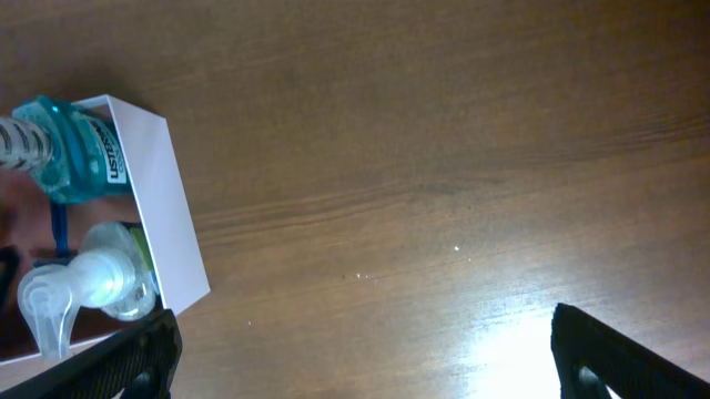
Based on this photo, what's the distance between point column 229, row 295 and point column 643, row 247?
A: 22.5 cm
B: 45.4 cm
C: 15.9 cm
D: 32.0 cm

B

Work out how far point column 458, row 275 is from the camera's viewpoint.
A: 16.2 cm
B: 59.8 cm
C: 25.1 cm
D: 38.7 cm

D

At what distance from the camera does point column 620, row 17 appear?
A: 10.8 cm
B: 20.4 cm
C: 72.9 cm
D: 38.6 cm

D

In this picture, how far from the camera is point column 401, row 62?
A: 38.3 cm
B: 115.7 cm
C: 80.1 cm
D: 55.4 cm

A

